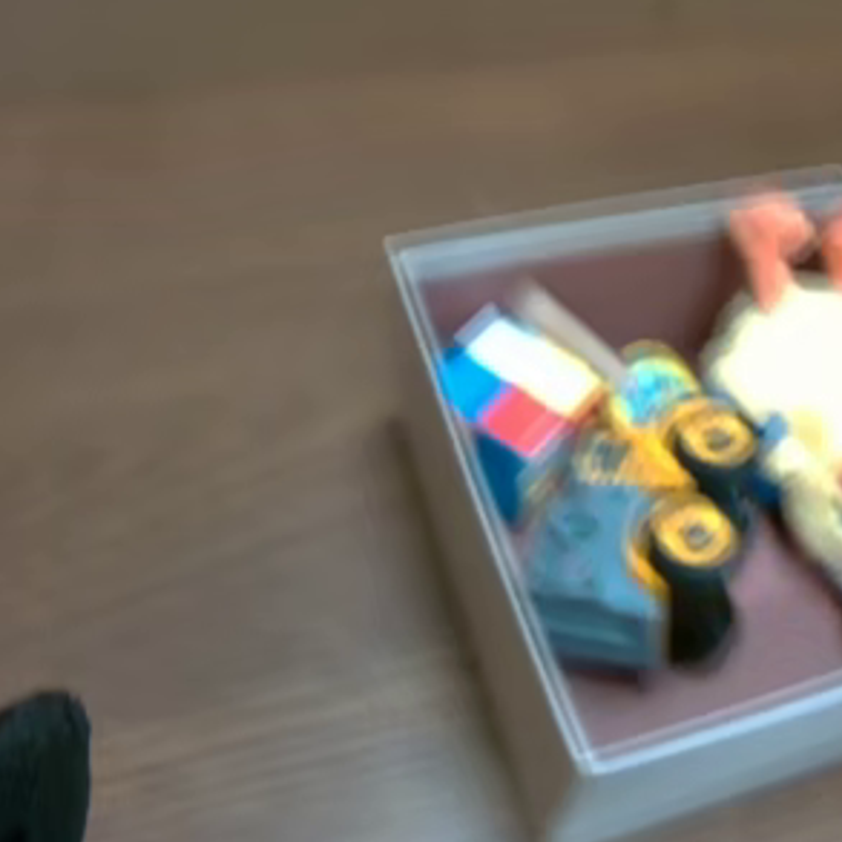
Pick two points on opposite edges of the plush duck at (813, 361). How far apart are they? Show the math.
Real span ~ 14.4 cm
Endpoints: (796, 204), (838, 581)
Span in the image = sqrt((838 - 796)**2 + (581 - 204)**2) = 379 px
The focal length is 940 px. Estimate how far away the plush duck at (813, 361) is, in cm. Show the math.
Distance = focal length * real span / span in the image = 940 * 14.4 / 379 = 35.7 cm
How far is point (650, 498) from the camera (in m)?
0.322
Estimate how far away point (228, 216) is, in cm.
46.5
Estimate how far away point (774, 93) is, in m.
0.590
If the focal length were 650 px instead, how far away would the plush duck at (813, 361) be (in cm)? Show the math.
Distance = focal length * real span / span in the image = 650 * 14.4 / 379 = 24.7 cm
